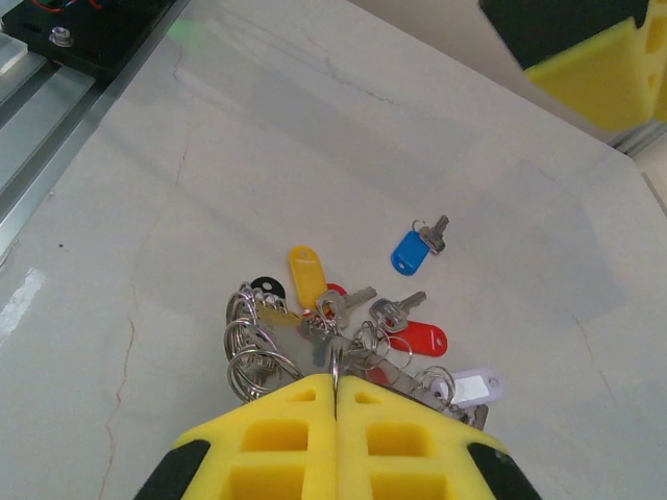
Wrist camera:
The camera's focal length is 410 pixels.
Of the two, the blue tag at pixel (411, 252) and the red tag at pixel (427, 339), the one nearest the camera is the red tag.
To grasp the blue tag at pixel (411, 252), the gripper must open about 2 centimetres.
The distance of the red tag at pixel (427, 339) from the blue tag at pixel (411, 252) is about 7 centimetres.
